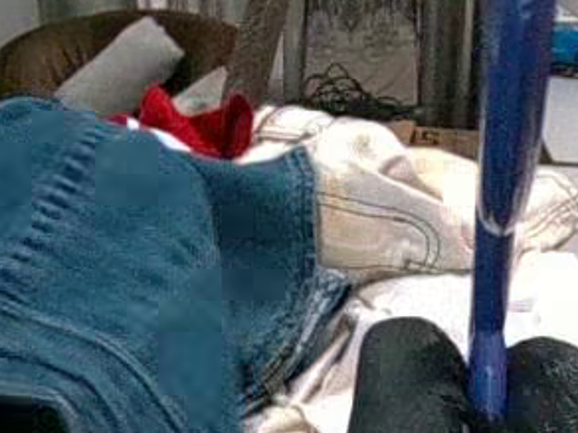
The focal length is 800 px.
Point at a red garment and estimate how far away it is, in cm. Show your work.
Position in the image: (220, 133)
Endpoints: (137, 116), (251, 129)
Size in the image = √((251 − 137)² + (129 − 116)²) = 115 px
Real size ≈ 7.5 cm
Distance = focal length × real size / size in the image = 800 × 7.5 / 115 = 52.2 cm
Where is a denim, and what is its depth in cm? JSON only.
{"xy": [109, 279], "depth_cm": 25.6}
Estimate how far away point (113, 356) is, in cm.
22.9
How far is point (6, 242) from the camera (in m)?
0.254
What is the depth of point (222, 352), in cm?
26.3
